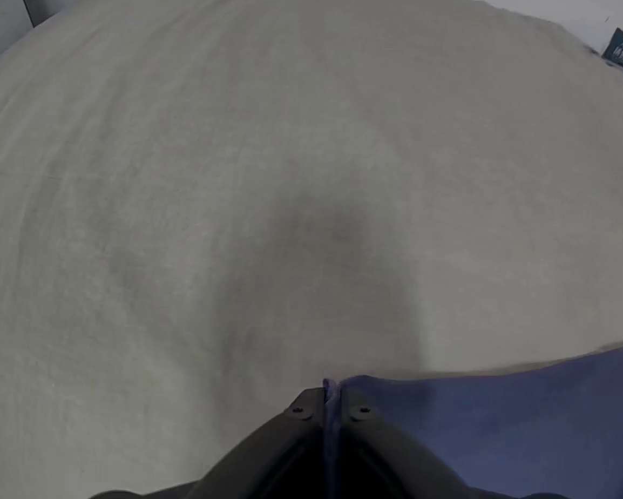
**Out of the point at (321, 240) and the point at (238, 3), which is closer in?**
point at (321, 240)

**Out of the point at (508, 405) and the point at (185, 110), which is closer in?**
point at (508, 405)

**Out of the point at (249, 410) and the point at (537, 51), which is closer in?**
point at (249, 410)

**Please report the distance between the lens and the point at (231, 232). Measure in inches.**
6.0

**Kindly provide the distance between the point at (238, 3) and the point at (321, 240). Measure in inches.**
15.6

